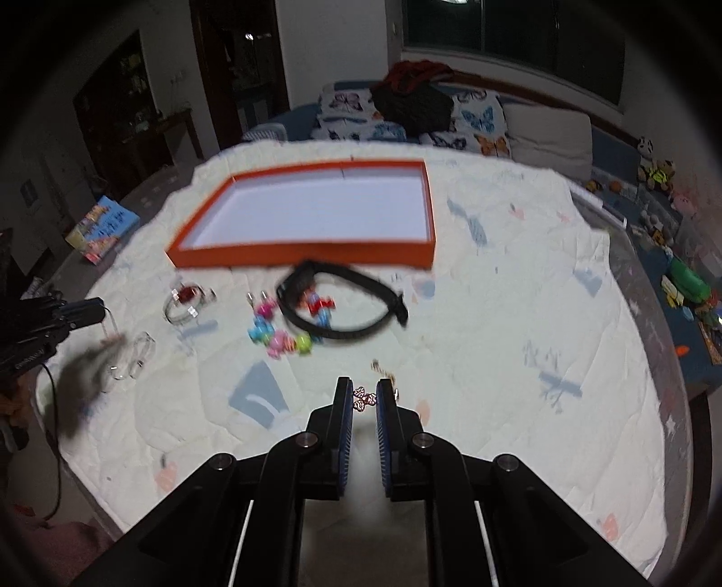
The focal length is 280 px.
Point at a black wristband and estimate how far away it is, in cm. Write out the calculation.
Location: (289, 292)
Opposite edges: (276, 290), (408, 315)
Size in pixels = √((408 − 276)² + (315 − 290)²) = 134 px
Actual size ≈ 9.9 cm
Depth = focal length × actual size / size in pixels = 280 × 9.9 / 134 = 20.7 cm
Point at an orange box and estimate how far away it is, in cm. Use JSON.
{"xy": [367, 212], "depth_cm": 29.9}
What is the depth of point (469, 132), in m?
1.23
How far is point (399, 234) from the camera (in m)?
0.27
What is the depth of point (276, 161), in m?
0.43
